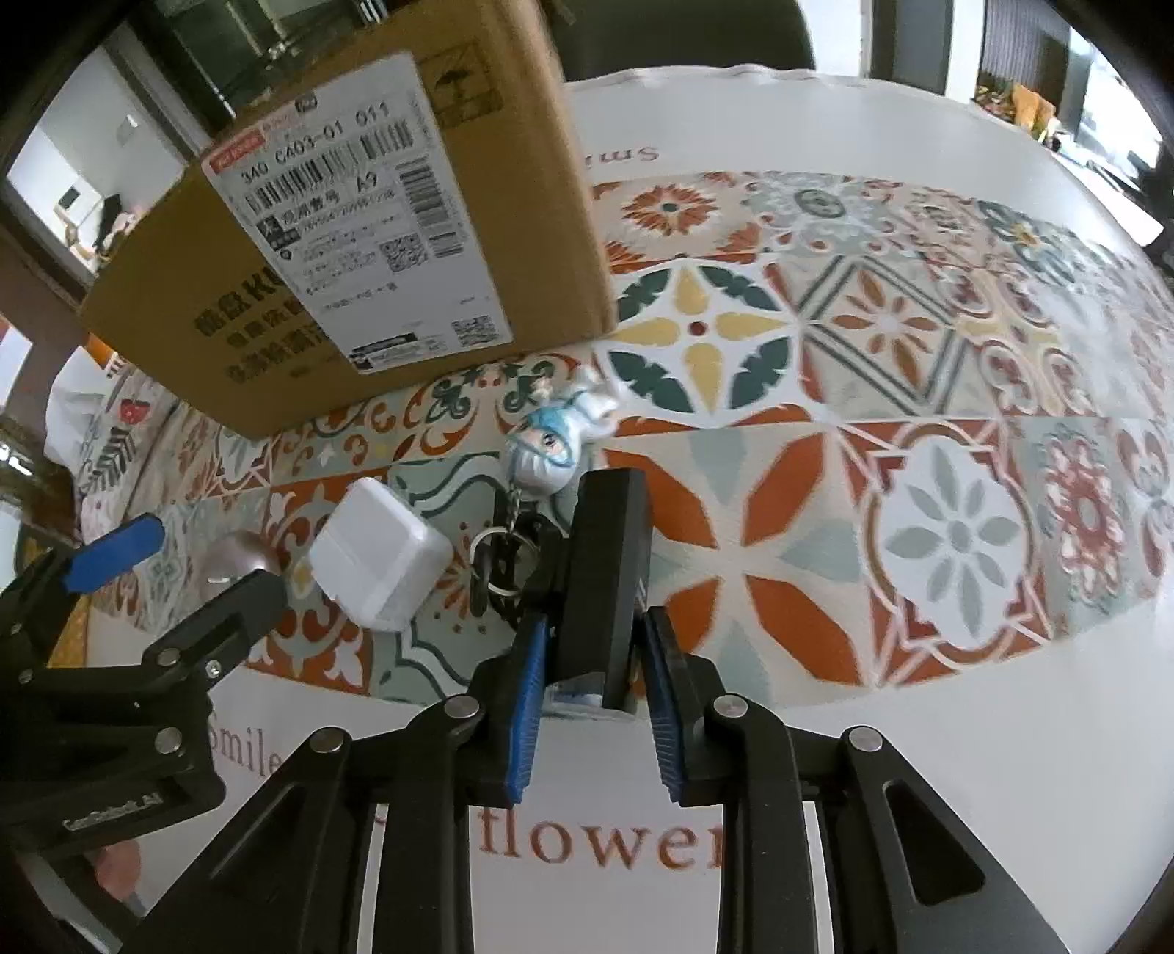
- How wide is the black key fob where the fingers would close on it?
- around 2.1cm
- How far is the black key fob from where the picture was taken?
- around 11.5cm
